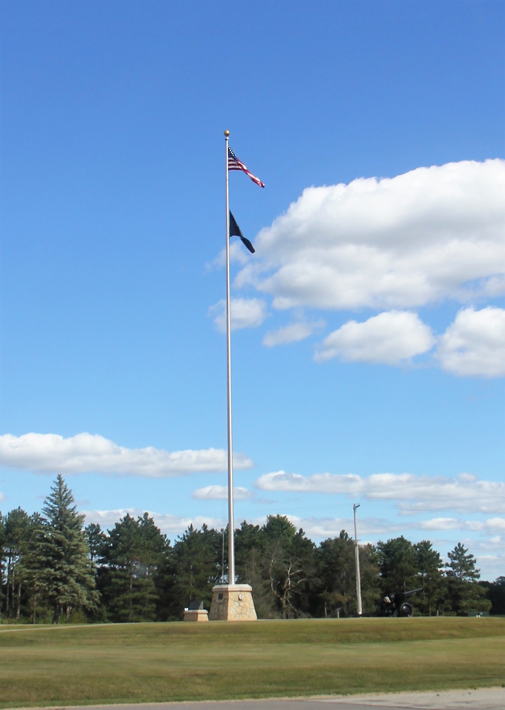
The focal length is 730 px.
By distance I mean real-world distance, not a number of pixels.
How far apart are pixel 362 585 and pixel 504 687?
209ft

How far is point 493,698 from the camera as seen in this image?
41.8 ft

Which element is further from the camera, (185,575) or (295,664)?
(185,575)

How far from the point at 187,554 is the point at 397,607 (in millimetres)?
49044

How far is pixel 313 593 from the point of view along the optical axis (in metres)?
78.1

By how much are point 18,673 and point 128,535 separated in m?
62.6

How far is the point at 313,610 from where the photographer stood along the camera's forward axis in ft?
260

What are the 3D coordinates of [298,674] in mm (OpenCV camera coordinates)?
(962, 6661, 15164)

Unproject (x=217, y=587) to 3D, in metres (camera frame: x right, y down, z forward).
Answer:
(-1.46, 9.63, 30.22)

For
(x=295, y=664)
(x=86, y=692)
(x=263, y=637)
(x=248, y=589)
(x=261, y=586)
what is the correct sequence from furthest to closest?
1. (x=261, y=586)
2. (x=248, y=589)
3. (x=263, y=637)
4. (x=295, y=664)
5. (x=86, y=692)

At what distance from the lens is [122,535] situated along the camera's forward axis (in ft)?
250

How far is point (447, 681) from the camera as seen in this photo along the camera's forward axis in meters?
14.7

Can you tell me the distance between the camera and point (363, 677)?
586 inches

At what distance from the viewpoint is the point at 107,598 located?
7506cm

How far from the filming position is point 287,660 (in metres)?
17.5

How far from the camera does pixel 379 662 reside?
16906 millimetres

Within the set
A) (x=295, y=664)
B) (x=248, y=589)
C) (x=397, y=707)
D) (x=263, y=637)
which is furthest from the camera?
(x=248, y=589)

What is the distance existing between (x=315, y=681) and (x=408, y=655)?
512cm

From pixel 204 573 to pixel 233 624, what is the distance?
165 feet

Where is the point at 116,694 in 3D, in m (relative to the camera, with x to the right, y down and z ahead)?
(-2.50, 6.25, 13.43)

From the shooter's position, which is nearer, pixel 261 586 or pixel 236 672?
pixel 236 672

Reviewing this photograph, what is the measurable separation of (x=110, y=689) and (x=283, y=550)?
66814 millimetres

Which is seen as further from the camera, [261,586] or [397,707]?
[261,586]
